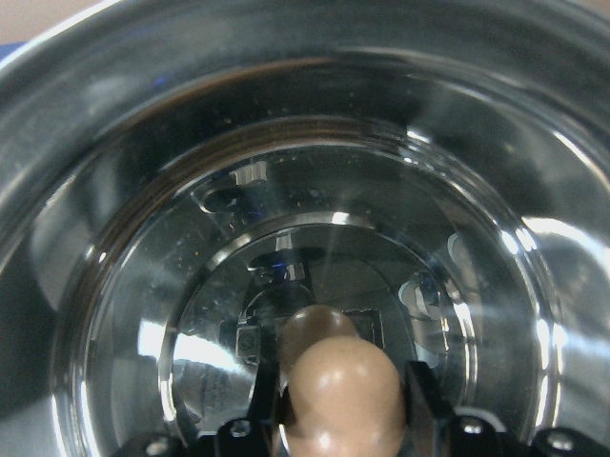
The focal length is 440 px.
**Question:** From the camera, how far is pixel (x=327, y=281)?
a) 50.2 cm
b) 30.6 cm
c) 18.7 cm
**Answer:** c)

**Question:** Can you tell how far pixel (x=260, y=265) is from the camera?
a) 9.7 cm
b) 18.5 cm
**Answer:** b)

**Question:** What's the depth of pixel (x=425, y=49) in this frame?
a) 7.5 cm
b) 11.6 cm
c) 18.1 cm
**Answer:** b)

**Question:** What depth would a depth sensor at the camera report for pixel (x=357, y=265)?
a) 11.4 cm
b) 6.9 cm
c) 18.8 cm
d) 31.1 cm
**Answer:** c)

